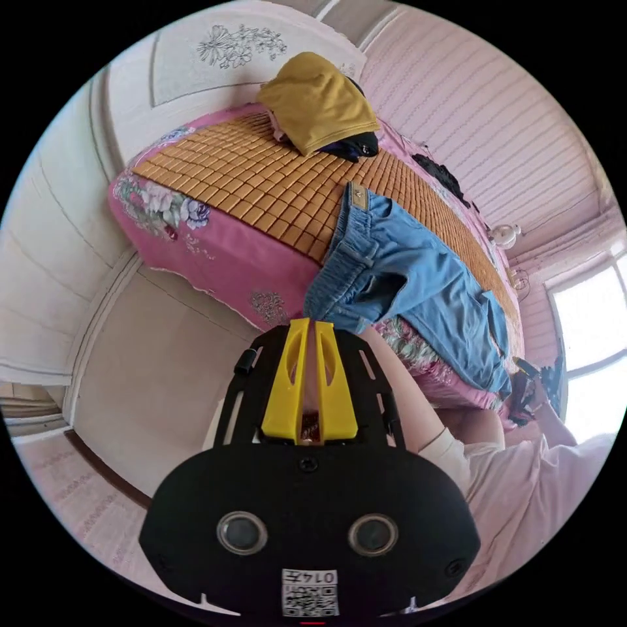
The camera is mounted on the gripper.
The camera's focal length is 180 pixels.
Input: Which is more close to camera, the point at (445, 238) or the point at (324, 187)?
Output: point at (324, 187)
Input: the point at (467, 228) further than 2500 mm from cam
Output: No
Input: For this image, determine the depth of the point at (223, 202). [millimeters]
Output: 304
